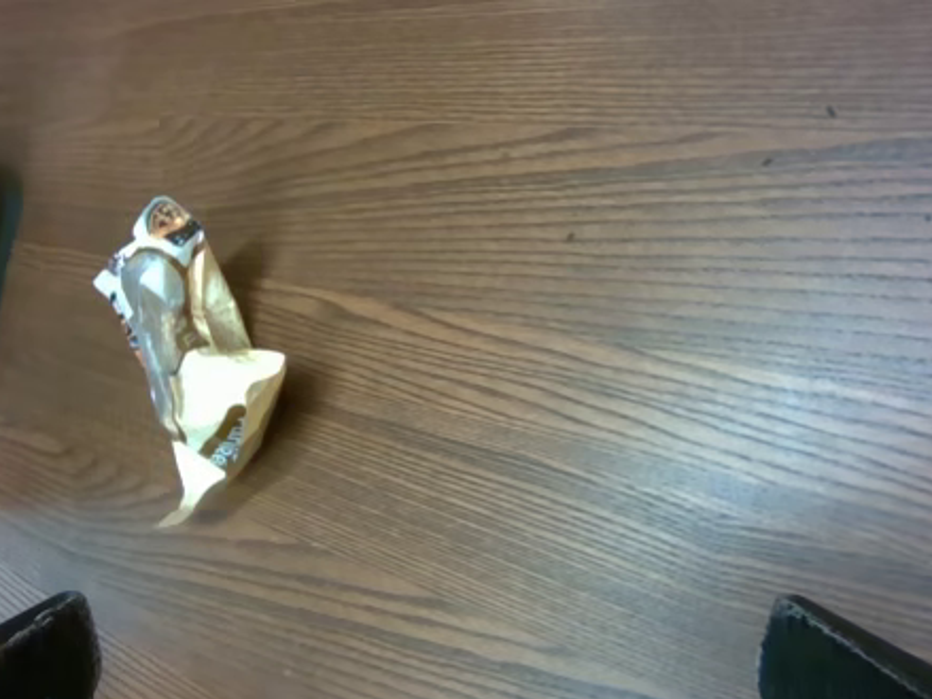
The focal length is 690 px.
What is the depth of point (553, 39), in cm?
41.4
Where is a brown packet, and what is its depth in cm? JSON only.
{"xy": [215, 379], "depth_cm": 40.9}
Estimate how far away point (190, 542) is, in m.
0.50
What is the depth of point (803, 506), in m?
0.32
